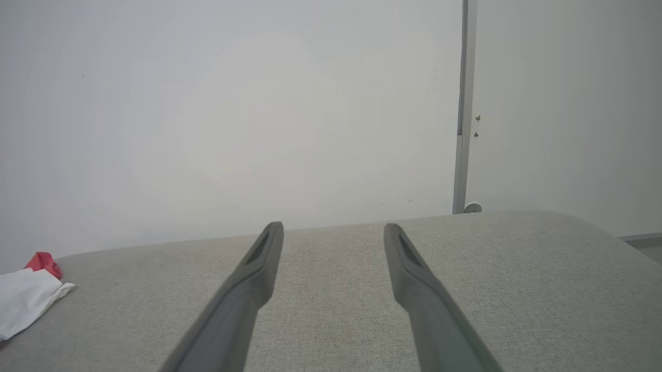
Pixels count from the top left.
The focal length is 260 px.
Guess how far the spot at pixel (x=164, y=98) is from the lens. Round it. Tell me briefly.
Close to 21 inches.
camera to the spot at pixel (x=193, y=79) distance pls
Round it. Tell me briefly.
Maybe 20 inches.
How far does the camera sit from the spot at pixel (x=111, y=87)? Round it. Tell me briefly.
Maybe 20 inches.
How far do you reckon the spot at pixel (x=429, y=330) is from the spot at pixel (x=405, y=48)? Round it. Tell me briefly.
21 inches or so.
